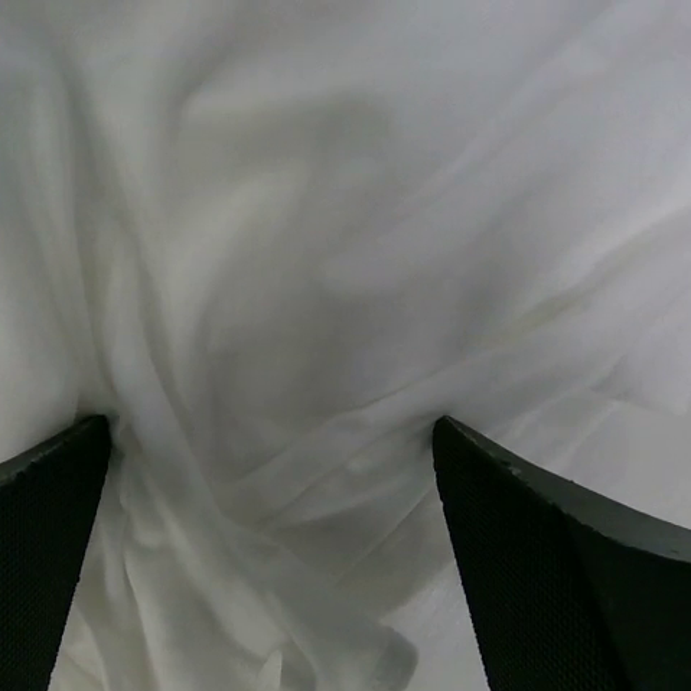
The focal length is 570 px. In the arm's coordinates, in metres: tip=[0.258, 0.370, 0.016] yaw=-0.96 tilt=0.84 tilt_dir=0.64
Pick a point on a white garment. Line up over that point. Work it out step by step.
White garment: pixel (276, 234)
Where the gripper would land: (267, 427)
Gap right in the image ≈ 0.002 m
Gap up in the image ≈ 0.047 m
Image right, in the arm's axes = (cos(yaw), sin(yaw)) = (cos(-0.96), sin(-0.96)) = (0.574, -0.819)
Image up, in the arm's axes = (-sin(yaw), cos(yaw)) = (0.819, 0.574)
Move = gap right × image right + gap up × image up = 0.002 × (0.574, -0.819) + 0.047 × (0.819, 0.574) = (0.040, 0.025) m
New position = tip + move = (0.258, 0.370) + (0.040, 0.025) = (0.298, 0.395) m
Distance to move = √(0.040² + 0.025²) = 0.047 m
Lined up before the move (within 0.02 m)? 0.047 ≥ 0.02, so no
